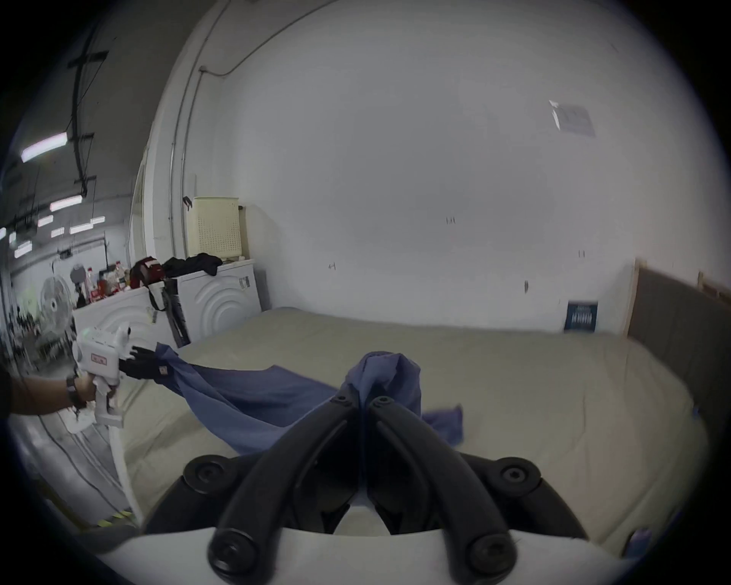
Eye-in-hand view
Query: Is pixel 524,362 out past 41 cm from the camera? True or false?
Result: True
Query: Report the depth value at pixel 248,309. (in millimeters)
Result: 1316 mm
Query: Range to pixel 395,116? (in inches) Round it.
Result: 32 in
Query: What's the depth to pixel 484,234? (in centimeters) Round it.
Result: 79 cm
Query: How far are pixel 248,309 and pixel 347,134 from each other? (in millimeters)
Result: 1231 mm
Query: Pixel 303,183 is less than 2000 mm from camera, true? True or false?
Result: True
